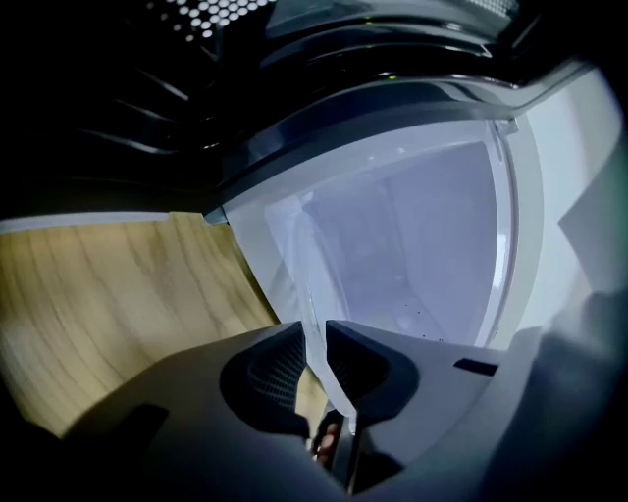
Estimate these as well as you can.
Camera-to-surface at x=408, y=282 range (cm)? 32.7
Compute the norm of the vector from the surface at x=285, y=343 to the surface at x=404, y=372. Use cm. 6.2
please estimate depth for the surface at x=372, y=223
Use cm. 32.4
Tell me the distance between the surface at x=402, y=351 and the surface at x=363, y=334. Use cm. 2.4
